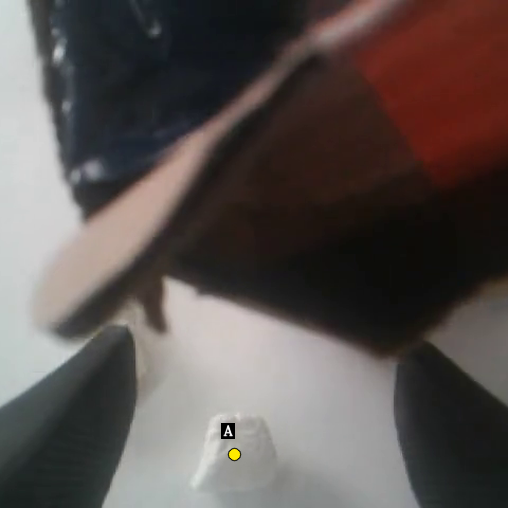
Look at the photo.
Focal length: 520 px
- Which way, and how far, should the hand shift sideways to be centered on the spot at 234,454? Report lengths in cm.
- 0.9 cm to the left
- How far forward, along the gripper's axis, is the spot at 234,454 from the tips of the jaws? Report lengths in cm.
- 1.4 cm
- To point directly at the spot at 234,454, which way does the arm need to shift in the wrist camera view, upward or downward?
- Down
